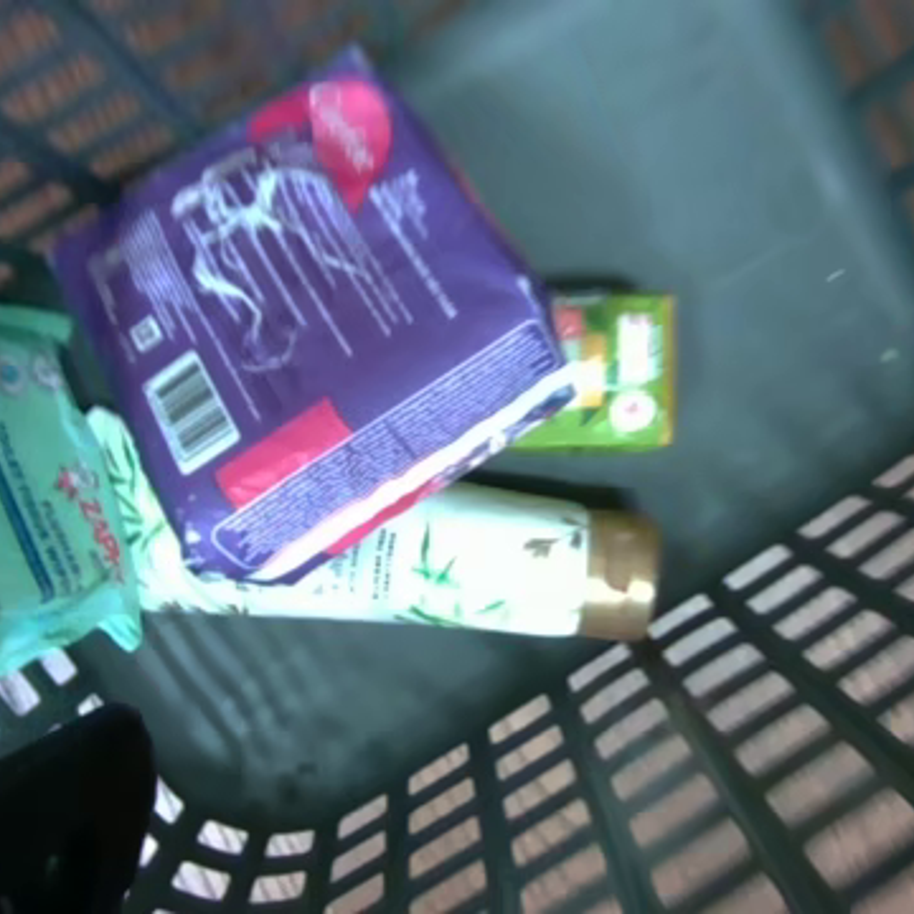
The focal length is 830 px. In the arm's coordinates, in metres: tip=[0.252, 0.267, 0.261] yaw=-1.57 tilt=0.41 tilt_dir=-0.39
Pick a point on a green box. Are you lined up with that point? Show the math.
Green box: pixel (613, 326)
Spot straight below the gripper: (475, 508)
Offset right in the image ≈ 0.047 m
Offset up in the image ≈ 0.065 m
Image right, in the arm's axes = (cos(yaw), sin(yaw)) = (cos(-1.57), sin(-1.57)) = (0.001, -1.000)
Image up, in the arm's axes = (-sin(yaw), cos(yaw)) = (1.000, 0.001)
Move = offset right · image right + offset up · image up = 0.047 · (0.001, -1.000) + 0.065 · (1.000, 0.001) = (0.065, -0.047) m
Target = tip + move = (0.252, 0.267) + (0.065, -0.047) = (0.317, 0.220) m
Distance to move = √(0.065² + (-0.047)²) = 0.080 m
Lined up (within 0.02 m)? 0.080 ≥ 0.02, so no
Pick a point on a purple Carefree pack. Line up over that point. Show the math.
Purple Carefree pack: pixel (303, 295)
Spot straight below the gripper: (475, 508)
Offset right in the image ≈ -0.050 m
Offset up in the image ≈ 0.068 m
Image right, in the arm's axes = (cos(yaw), sin(yaw)) = (cos(-1.57), sin(-1.57)) = (0.001, -1.000)
Image up, in the arm's axes = (-sin(yaw), cos(yaw)) = (1.000, 0.001)
Move = offset right · image right + offset up · image up = -0.050 · (0.001, -1.000) + 0.068 · (1.000, 0.001) = (0.068, 0.050) m
Target = tip + move = (0.252, 0.267) + (0.068, 0.050) = (0.320, 0.317) m
Distance to move = √(0.068² + 0.050²) = 0.084 m
Lined up already (within 0.02 m)? 0.084 ≥ 0.02, so no
